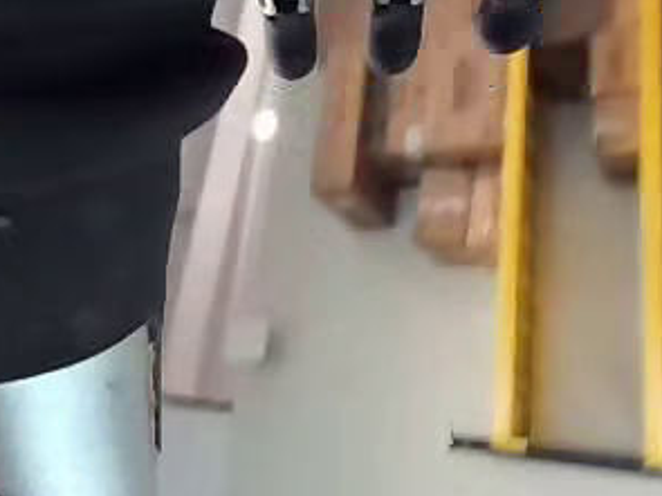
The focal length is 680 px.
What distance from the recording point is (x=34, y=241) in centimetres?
6.0

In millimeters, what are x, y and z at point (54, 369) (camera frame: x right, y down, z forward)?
(-28, 12, 67)

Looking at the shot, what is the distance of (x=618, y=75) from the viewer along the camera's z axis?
138.8 cm

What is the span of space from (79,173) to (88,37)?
1.2 centimetres

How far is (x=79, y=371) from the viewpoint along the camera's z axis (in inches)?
2.71

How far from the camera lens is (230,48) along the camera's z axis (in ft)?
0.210

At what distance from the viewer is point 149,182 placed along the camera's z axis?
65 mm

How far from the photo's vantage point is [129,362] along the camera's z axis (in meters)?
0.073

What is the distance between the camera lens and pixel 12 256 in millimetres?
60

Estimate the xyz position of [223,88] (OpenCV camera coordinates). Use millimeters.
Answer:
(-10, -15, 63)

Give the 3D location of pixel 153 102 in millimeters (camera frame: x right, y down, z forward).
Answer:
(-15, -13, 57)

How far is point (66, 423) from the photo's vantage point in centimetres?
7.1

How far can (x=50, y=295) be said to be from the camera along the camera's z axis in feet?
0.208
